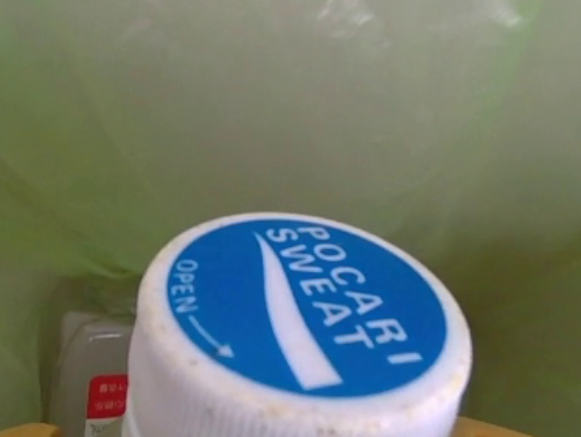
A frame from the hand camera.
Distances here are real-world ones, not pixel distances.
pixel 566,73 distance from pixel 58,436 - 5 inches.
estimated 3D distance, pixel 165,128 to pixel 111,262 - 3 inches.
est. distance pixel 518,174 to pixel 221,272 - 5 inches.
